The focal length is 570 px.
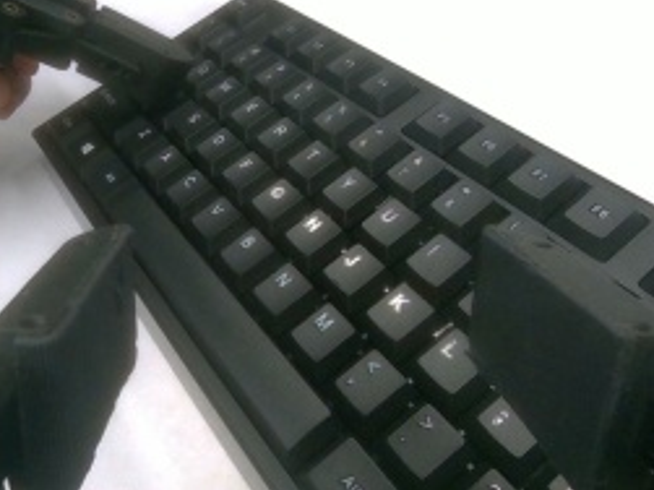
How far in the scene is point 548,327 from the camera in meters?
0.082

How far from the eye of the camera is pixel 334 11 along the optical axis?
282 millimetres

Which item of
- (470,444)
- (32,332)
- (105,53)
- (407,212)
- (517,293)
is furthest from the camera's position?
(105,53)

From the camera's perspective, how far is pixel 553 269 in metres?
0.084

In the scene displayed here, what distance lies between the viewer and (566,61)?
236 millimetres

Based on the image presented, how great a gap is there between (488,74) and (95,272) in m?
0.202

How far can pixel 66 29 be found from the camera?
186 millimetres

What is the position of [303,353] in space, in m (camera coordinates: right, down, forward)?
(-0.007, 0.029, 0.155)

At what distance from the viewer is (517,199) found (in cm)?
17.4

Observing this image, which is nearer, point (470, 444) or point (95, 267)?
point (95, 267)

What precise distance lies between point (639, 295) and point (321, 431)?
0.284 ft

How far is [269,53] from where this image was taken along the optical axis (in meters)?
0.236

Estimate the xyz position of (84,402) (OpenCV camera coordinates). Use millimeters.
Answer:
(-31, 20, 70)

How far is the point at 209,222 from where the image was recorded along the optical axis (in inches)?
7.30

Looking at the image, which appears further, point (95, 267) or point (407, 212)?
point (407, 212)

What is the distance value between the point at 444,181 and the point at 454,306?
4.5cm

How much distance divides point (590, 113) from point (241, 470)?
17.4 centimetres

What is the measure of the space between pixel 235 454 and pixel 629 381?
0.385 ft

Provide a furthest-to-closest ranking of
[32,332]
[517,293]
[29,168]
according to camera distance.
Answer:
[29,168] → [517,293] → [32,332]

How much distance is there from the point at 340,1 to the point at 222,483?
23.2 centimetres

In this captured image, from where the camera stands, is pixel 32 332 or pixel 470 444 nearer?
pixel 32 332

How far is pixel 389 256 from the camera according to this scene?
169 mm

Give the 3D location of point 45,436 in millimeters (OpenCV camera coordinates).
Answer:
(-33, 22, 63)
